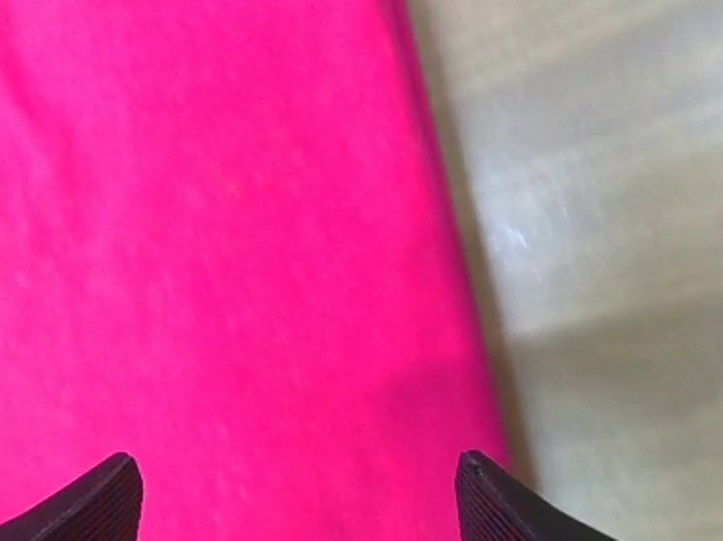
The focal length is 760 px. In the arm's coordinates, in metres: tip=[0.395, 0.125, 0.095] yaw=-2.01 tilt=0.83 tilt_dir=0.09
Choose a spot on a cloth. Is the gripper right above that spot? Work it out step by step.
Cloth: pixel (115, 170)
Going straight down, the gripper lands at: (425, 398)
Offset right in the image ≈ -0.099 m
Offset up in the image ≈ 0.065 m
Image right, in the arm's axes = (cos(yaw), sin(yaw)) = (cos(-2.01), sin(-2.01)) = (-0.425, -0.905)
Image up, in the arm's axes = (-sin(yaw), cos(yaw)) = (0.905, -0.425)
Move = offset right · image right + offset up · image up = -0.099 · (-0.425, -0.905) + 0.065 · (0.905, -0.425) = (0.101, 0.062) m
New position = tip + move = (0.395, 0.125) + (0.101, 0.062) = (0.496, 0.187) m
Length of the move = √(0.101² + 0.062²) = 0.119 m
Lined up (within 0.02 m)? 0.119 ≥ 0.02, so no
